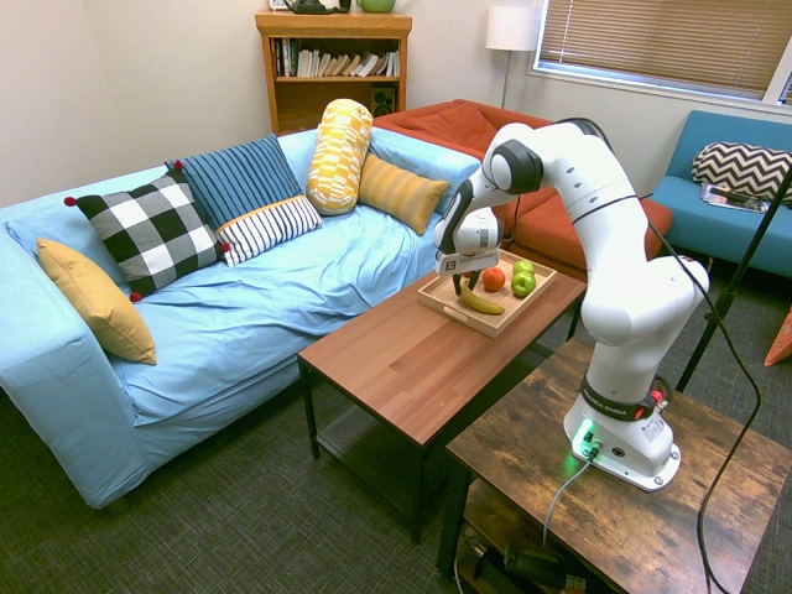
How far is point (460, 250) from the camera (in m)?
1.273
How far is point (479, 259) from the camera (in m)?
1.463
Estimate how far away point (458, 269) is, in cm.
146.0
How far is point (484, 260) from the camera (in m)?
1.472
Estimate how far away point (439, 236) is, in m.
1.284
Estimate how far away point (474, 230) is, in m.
1.265
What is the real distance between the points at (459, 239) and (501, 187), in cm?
20.5
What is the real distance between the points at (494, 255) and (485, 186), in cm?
39.8
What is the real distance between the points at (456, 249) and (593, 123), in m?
0.455
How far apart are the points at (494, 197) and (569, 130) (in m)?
0.243
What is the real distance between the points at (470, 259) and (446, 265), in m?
0.080
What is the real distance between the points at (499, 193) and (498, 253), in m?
0.387
